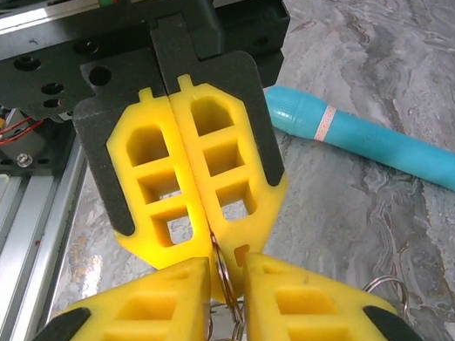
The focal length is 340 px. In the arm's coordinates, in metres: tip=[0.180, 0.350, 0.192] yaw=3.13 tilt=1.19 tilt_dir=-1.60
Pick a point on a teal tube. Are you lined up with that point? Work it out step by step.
Teal tube: at (296, 112)
Going straight down, the gripper lands at: (227, 272)
Offset right in the image: about 0.077 m
Offset up in the image: about 0.209 m
Image right, in the arm's axes = (cos(yaw), sin(yaw)) = (cos(3.13), sin(3.13)) = (-1.000, 0.012)
Image up, in the arm's axes = (-sin(yaw), cos(yaw)) = (-0.012, -1.000)
Move = offset right * image right + offset up * image up = 0.077 * (-1.000, 0.012) + 0.209 * (-0.012, -1.000) = (-0.080, -0.208) m
Goal = tip + move = (0.180, 0.350) + (-0.080, -0.208) = (0.100, 0.142) m
Length of the move = sqrt((-0.080)^2 + (-0.208)^2) = 0.223 m
Lined up (within 0.02 m)? 0.223 >= 0.02, so no
